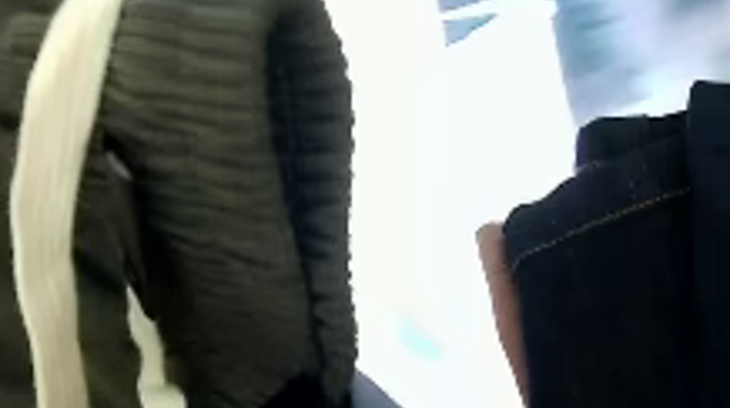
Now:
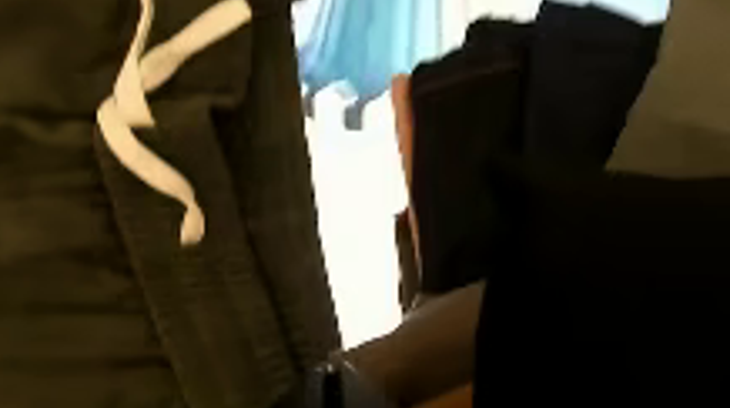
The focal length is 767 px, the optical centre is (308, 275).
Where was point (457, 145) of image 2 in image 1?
[591, 335]
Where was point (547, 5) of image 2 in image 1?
[700, 86]
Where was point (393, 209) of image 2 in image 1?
[509, 401]
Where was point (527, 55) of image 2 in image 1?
[682, 177]
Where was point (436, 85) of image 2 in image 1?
[543, 241]
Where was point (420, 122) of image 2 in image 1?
[526, 301]
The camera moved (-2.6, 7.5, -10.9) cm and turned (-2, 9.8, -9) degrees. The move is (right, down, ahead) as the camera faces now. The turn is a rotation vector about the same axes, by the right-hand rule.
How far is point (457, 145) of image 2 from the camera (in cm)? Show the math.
Same point in image 1: (591, 335)
Lens distortion: small
Corrected for the turn = (591, 335) rotated by (2, -9.8, 9) degrees = (439, 338)
Parallax in y = 338 − 145 = 193 px
Pixels from centre = 338 − 275 = 63 px
Depth = (focal length × move down − pixels from centre × move ahead) / parallax = (767 × 7.5 − 63 × (-10.9)) / 193 = (5752.5 − (-686.7)) / 193 = 6439.2 / 193 = 33.4 cm
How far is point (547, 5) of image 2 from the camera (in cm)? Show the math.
Same point in image 1: (700, 86)
Lens distortion: small
Corrected for the turn = (700, 86) rotated by (2, -9.8, 9) degrees = (574, 122)
Parallax in y = 122 − 5 = 117 px
Pixels from centre = 122 − 275 = -153 px
Depth = (focal length × move down − pixels from centre × move ahead) / parallax = (767 × 7.5 − (-153) × (-10.9)) / 117 = (5752.5 − 1667.7) / 117 = 4084.8 / 117 = 34.9 cm
